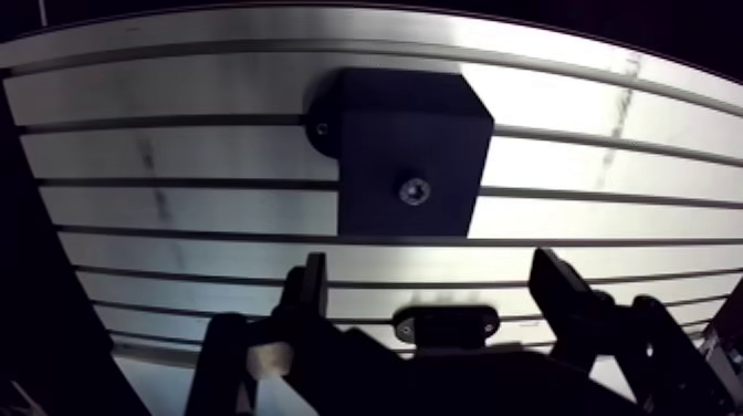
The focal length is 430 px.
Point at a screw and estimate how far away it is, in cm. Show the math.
Location: (416, 188)
Opposite edges: (404, 202), (425, 181)
Span in pixels = sqrt((425 - 404)^2 + (202 - 181)^2) = 30 px
Physical span ≈ 1.5 cm
Depth = focal length * physical span / span in pixels = 430 * 1.5 / 30 = 21.5 cm
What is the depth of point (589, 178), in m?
0.30
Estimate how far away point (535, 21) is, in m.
0.24
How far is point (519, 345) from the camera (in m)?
0.42
